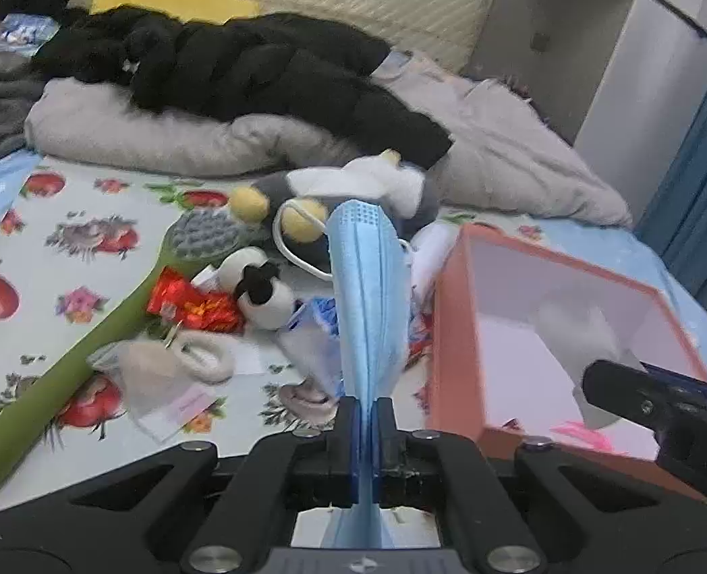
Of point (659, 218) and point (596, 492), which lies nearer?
point (596, 492)

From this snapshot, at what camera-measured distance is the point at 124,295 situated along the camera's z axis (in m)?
0.517

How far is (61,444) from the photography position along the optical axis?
0.351m

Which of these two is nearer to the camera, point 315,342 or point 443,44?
point 315,342

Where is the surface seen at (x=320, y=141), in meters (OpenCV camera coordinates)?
(-0.055, -0.236, 0.799)

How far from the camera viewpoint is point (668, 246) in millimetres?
2315

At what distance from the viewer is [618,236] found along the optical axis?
108.5 cm

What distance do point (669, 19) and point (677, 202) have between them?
0.979 meters

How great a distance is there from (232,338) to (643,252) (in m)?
0.982

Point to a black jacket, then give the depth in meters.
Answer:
[260,65], 0.804 meters

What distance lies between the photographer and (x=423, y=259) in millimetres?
643

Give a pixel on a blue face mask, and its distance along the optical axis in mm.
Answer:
(368, 287), 176 mm

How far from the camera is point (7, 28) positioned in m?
1.234

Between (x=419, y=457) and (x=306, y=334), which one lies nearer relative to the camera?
(x=419, y=457)

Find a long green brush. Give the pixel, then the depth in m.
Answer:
(57, 388), 0.371 m

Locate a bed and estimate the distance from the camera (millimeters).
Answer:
(111,206), 634 millimeters

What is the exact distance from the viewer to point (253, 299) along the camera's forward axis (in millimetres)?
494

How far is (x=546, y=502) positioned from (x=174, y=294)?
0.474 metres

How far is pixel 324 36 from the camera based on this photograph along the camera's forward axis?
994mm

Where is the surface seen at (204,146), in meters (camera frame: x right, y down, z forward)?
(-0.238, -0.224, 0.763)

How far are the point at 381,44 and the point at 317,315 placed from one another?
2.782ft

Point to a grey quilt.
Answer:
[502, 152]
